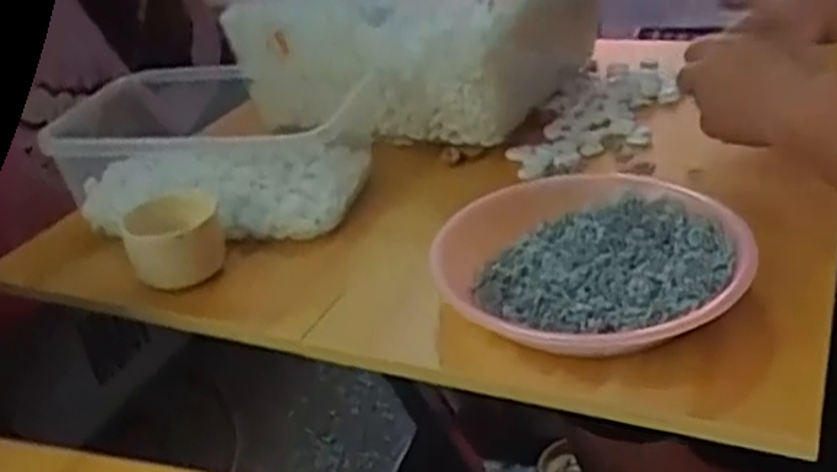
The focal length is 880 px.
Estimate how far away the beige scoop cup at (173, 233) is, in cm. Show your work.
Endpoints: (121, 236), (225, 236)
True size: about 7.5 cm
Size in the image = 225 - 121 = 104 px
Depth = focal length * true size / size in the image = 880 * 7.5 / 104 = 63.5 cm
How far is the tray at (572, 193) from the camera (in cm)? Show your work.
Endpoints: (429, 265), (758, 265)
True size: about 20.4 cm
Size in the image = 758 - 429 = 329 px
Depth = focal length * true size / size in the image = 880 * 20.4 / 329 = 54.6 cm
